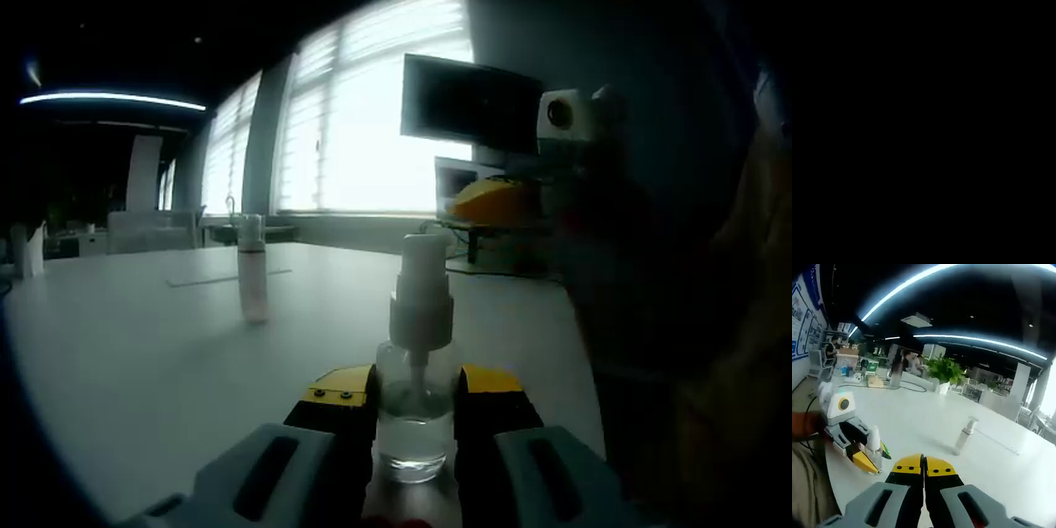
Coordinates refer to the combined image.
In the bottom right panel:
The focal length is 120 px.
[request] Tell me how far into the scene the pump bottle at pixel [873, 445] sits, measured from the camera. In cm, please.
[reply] 16
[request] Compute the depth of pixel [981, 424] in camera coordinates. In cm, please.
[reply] 58
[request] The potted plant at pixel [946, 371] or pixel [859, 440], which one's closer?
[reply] pixel [859, 440]
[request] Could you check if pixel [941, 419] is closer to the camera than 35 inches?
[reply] yes
